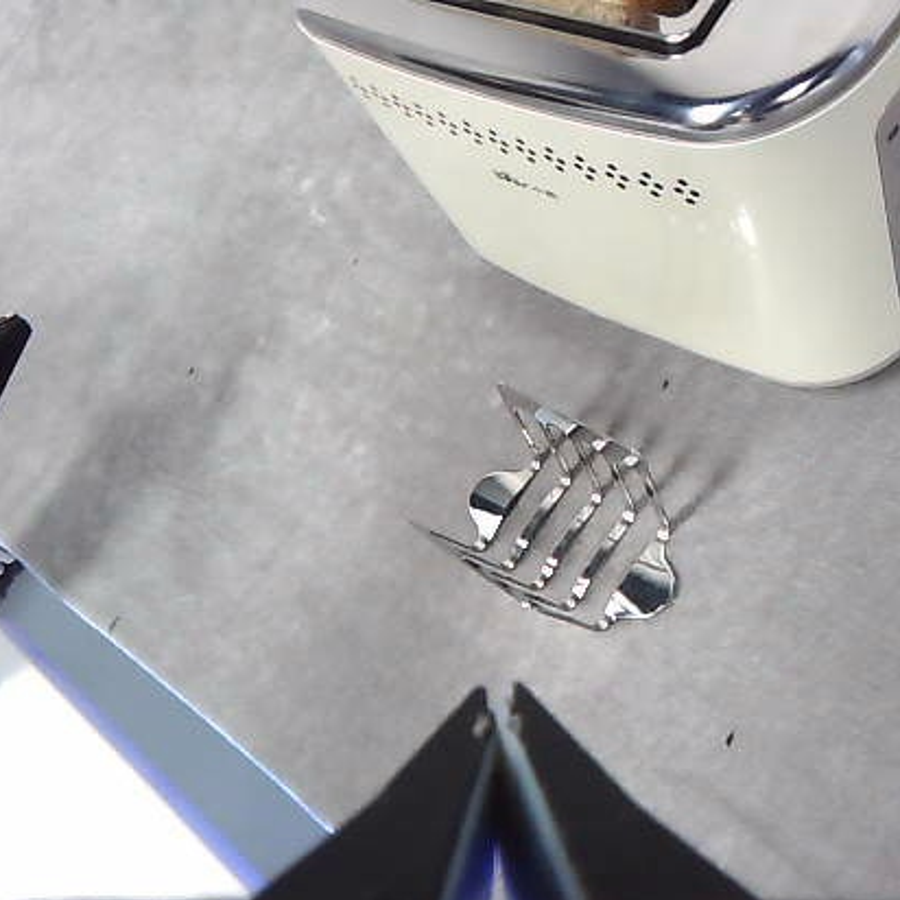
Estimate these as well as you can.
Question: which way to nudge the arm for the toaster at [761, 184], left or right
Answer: Right.

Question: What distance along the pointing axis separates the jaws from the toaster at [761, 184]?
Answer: 201 mm.

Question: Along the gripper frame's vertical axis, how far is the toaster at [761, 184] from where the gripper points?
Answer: Up 59 mm.

